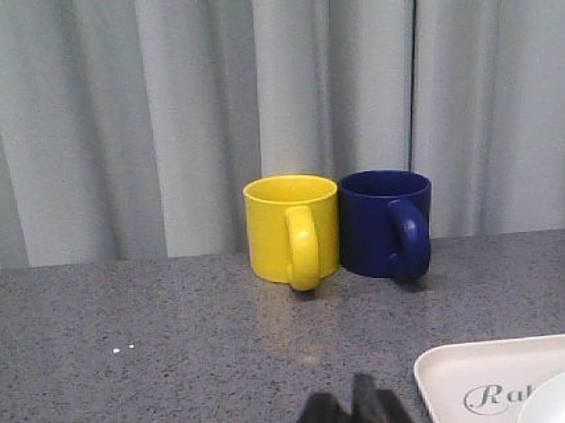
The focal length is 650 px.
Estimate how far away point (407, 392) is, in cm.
44.4
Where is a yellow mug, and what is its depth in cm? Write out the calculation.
Position in the image: (292, 210)
Edges: (246, 233), (336, 231)
Apparent size = √((336 - 246)² + (233 - 231)²) = 90 px
True size ≈ 8.4 cm
Distance from the camera = focal length × true size / apparent size = 650 × 8.4 / 90 = 60.7 cm
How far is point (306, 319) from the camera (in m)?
0.543
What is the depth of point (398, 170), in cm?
64.7
